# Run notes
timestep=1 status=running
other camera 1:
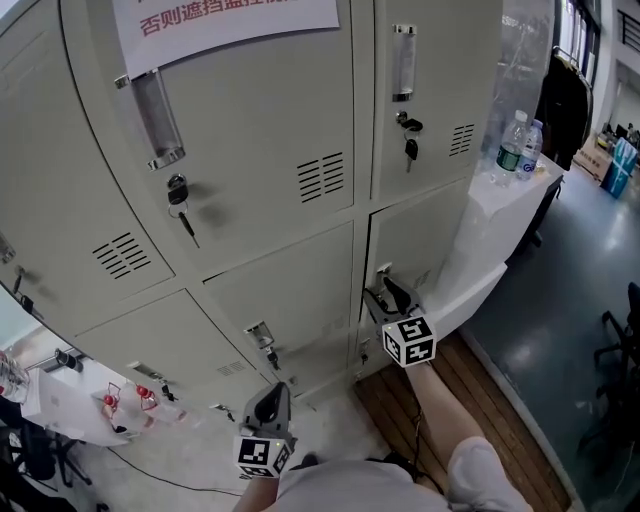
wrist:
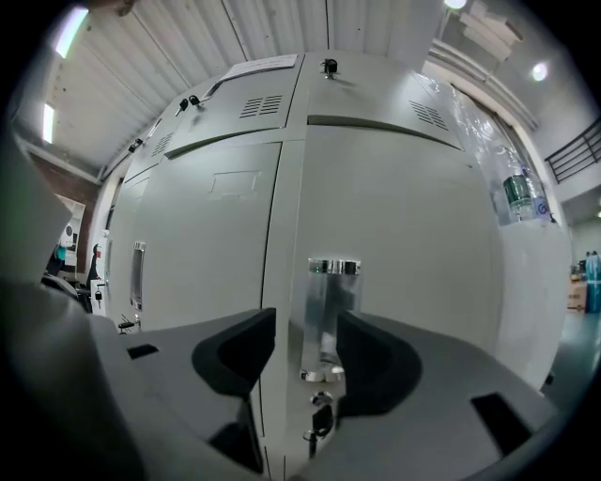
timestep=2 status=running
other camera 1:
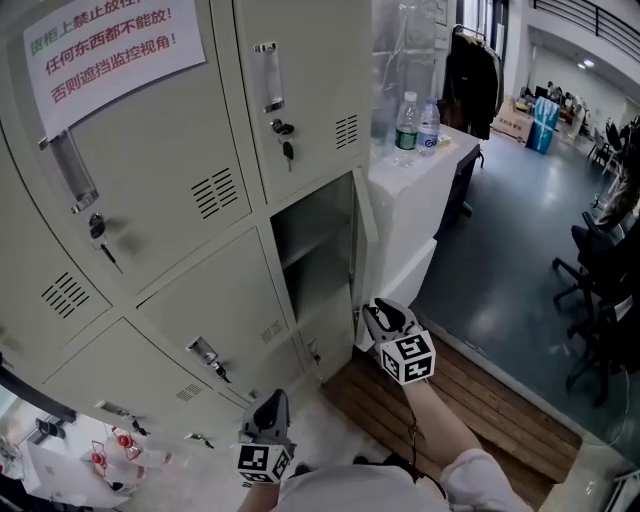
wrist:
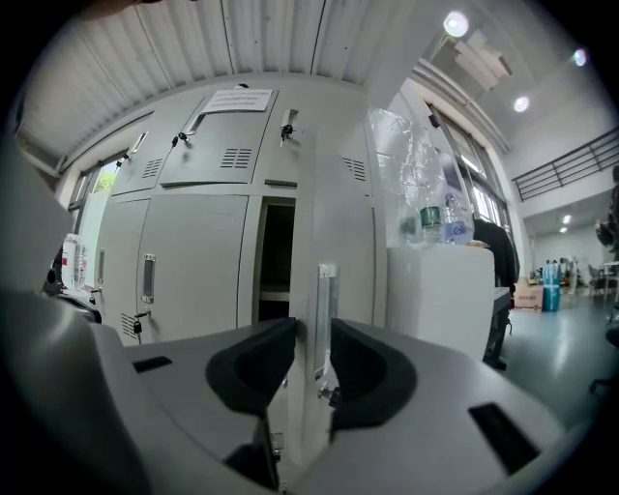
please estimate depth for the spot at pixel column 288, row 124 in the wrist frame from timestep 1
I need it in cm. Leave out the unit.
16.9
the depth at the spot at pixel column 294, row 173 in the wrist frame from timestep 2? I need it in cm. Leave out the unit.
30.9
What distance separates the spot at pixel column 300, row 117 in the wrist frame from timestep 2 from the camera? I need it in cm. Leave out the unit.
34.0
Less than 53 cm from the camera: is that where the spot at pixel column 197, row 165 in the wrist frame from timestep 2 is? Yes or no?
yes
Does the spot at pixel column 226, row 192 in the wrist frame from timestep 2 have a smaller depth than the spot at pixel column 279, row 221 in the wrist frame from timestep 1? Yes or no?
no
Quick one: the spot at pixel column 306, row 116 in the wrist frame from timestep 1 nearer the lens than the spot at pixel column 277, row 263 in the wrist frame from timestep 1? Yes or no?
no
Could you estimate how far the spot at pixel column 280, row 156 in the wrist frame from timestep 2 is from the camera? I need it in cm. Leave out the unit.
31.0
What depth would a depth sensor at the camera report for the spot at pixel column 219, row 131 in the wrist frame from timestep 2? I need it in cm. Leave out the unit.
30.4
